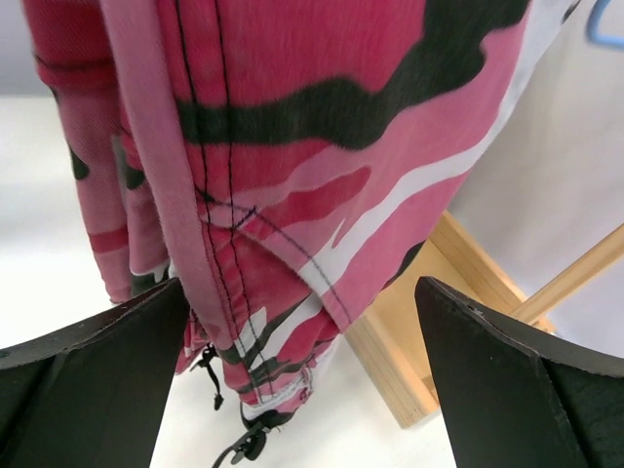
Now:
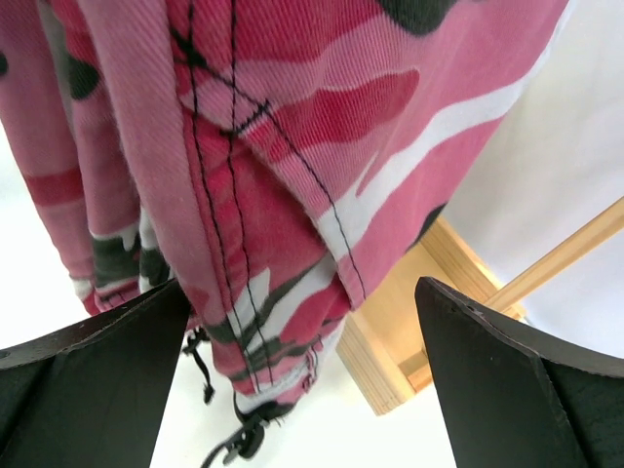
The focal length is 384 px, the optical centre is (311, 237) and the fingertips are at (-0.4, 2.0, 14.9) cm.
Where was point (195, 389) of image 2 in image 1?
[207, 398]
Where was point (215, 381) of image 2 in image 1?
[224, 391]
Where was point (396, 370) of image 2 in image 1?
[418, 383]
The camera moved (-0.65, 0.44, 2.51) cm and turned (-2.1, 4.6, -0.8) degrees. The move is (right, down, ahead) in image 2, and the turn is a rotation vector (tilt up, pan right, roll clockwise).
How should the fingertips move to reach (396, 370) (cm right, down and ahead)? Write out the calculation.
Match in image 1: (418, 383)
Lens distortion: small, but the point shifts too little to triangulate reliably
Depth ≈ 35.0 cm
Right of the camera ≈ 7.8 cm
Down from the camera ≈ 12.3 cm
Offset = (right, down, depth) - fingertips = (7.8, 12.3, 35.0) - (-0.4, 2.0, 14.9) = (8.2, 10.3, 20.1) cm
Between the fingers? no
